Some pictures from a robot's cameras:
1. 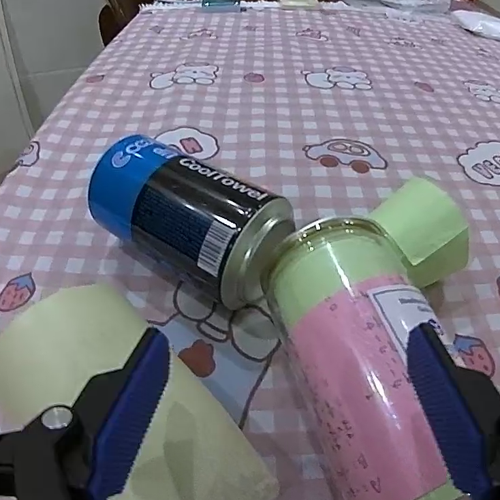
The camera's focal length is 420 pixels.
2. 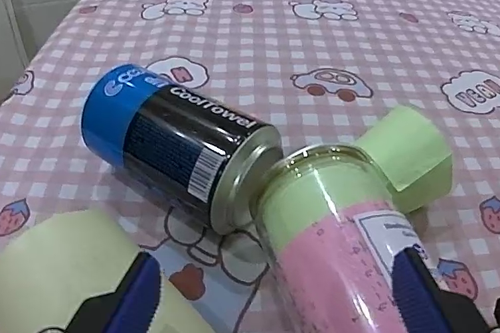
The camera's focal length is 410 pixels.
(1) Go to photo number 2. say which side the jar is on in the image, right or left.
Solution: right
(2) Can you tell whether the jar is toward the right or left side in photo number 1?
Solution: right
